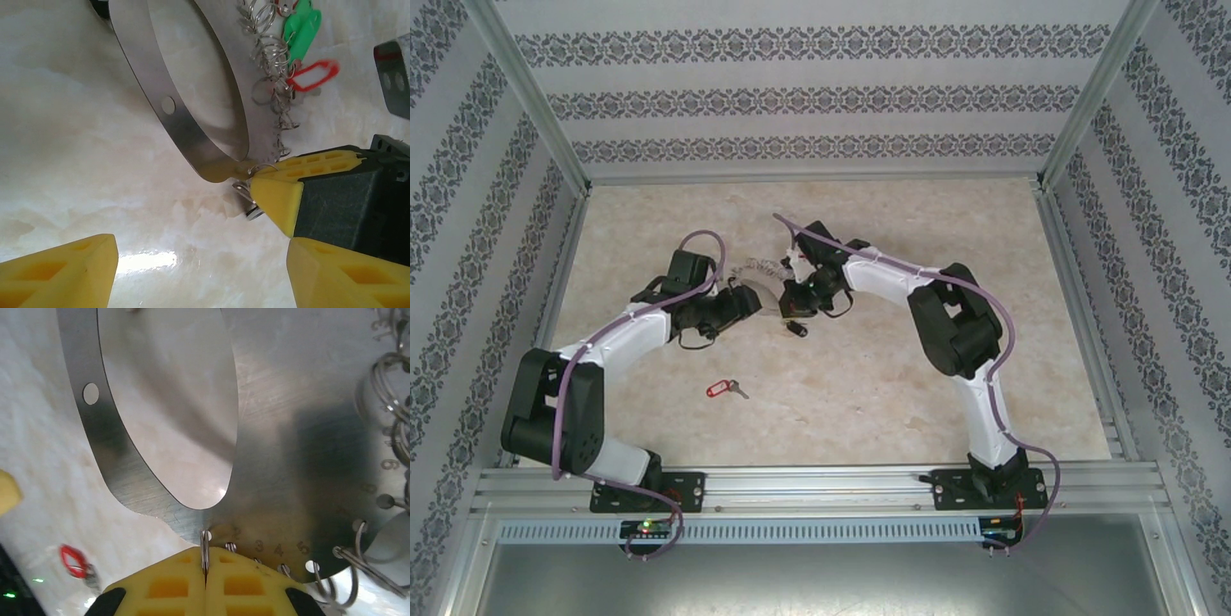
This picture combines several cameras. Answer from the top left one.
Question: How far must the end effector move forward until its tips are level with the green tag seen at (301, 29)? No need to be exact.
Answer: The green tag seen at (301, 29): 17 cm.

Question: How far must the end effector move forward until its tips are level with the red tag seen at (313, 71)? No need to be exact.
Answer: The red tag seen at (313, 71): 18 cm.

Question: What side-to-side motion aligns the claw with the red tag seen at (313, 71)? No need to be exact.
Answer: Close to 11 cm to the right.

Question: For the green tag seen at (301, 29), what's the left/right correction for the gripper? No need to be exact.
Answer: Approximately 8 cm to the right.

